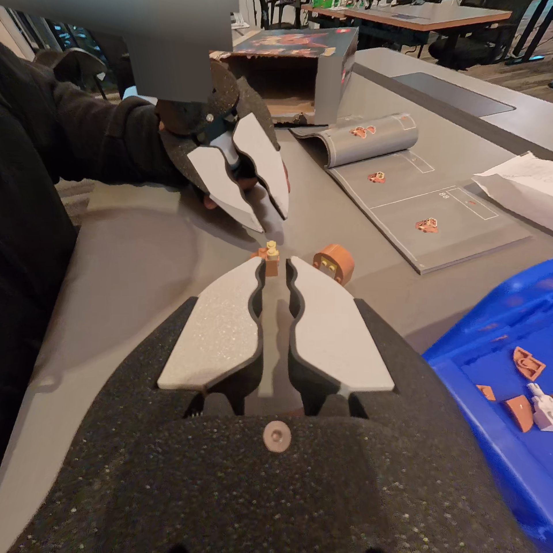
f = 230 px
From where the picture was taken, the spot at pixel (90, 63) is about 42.5 cm away.
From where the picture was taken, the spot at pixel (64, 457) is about 14.4 cm away.
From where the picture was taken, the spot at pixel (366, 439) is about 4.9 cm away.
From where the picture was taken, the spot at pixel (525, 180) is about 23.4 cm away.
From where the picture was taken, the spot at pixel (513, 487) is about 9.0 cm away.
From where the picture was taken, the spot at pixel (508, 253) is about 21.5 cm away.
